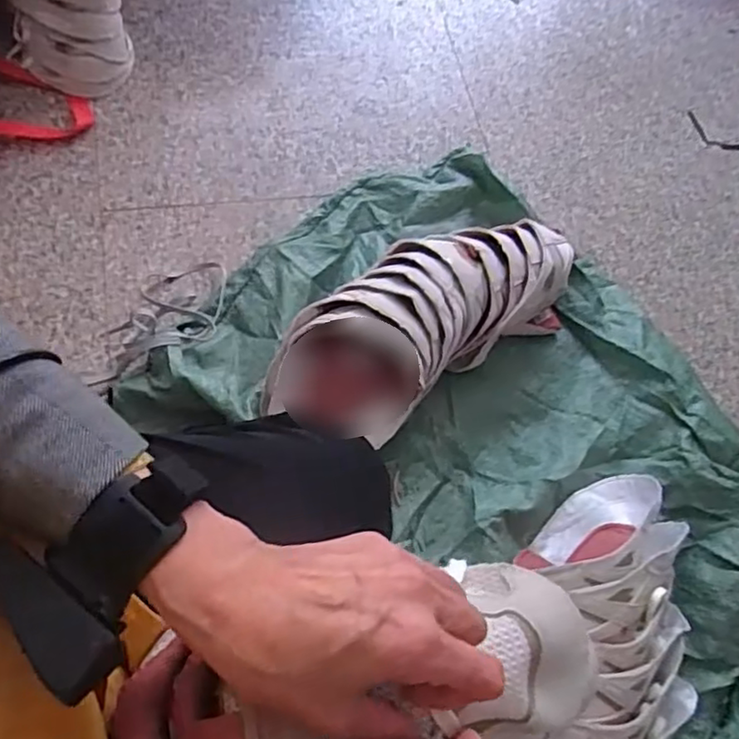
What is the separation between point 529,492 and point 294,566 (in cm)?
53.8

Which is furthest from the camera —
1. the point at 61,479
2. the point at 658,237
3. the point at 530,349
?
the point at 658,237

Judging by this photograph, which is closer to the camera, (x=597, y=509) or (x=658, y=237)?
(x=597, y=509)

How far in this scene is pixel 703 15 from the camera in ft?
3.402

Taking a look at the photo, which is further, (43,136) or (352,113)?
(352,113)

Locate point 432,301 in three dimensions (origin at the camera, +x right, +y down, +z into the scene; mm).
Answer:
(68, -74, 697)

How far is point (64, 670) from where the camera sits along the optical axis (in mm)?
242

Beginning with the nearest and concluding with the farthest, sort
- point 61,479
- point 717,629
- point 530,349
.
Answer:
point 61,479, point 717,629, point 530,349

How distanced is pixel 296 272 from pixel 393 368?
7.38 inches

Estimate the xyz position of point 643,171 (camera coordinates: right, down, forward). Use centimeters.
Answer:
(40.3, -29.2, 94.6)

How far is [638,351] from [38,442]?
0.725 metres

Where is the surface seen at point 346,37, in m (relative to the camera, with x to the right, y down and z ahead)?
(-0.034, -0.495, 0.957)

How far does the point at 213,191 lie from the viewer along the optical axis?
856mm

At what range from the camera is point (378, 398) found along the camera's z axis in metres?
0.709

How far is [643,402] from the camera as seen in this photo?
791 mm

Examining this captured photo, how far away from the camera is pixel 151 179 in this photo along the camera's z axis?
0.843 m

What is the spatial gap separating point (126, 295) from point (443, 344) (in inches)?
15.43

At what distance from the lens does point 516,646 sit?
1.053 feet

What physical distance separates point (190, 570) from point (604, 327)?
70.7 centimetres

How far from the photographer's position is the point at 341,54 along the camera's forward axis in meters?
0.946

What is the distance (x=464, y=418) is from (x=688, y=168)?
1.762 feet

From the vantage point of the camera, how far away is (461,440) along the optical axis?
770 millimetres

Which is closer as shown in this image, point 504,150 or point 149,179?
point 149,179
